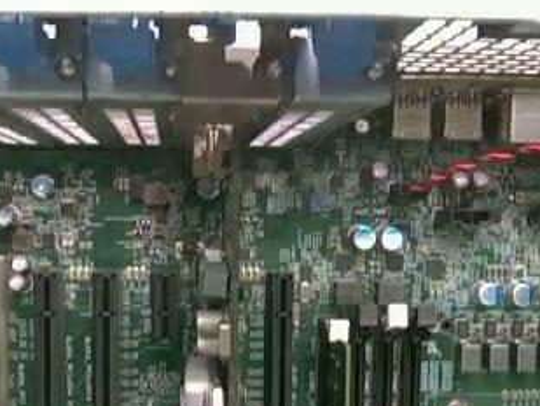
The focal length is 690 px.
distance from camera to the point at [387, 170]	245 millimetres
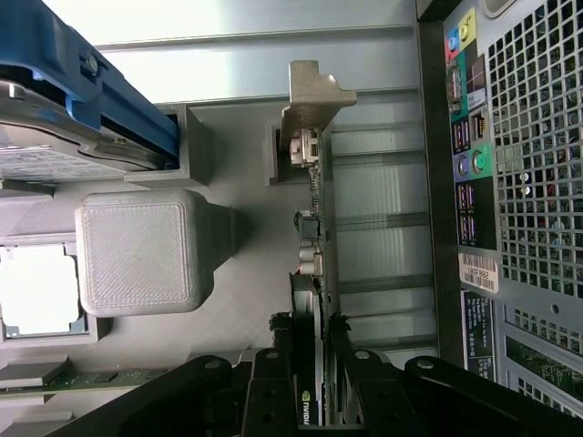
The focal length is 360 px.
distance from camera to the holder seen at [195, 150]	192 millimetres
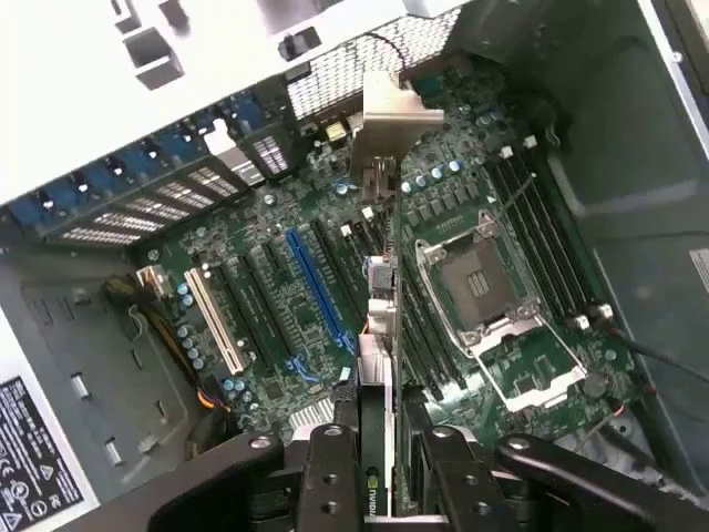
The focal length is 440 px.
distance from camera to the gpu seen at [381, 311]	152 millimetres
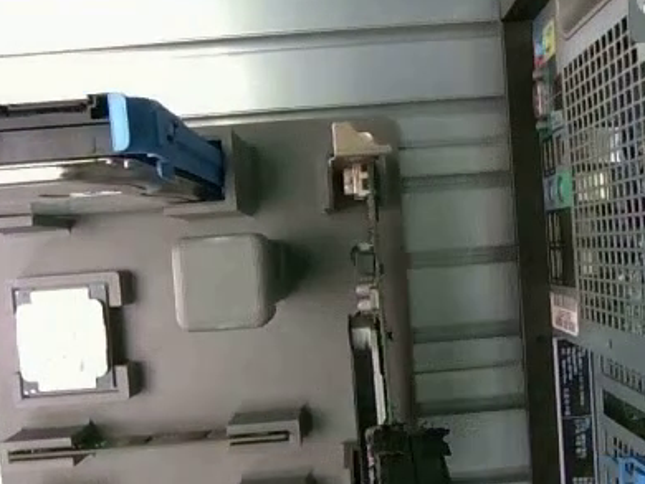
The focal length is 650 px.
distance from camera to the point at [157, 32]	350 millimetres
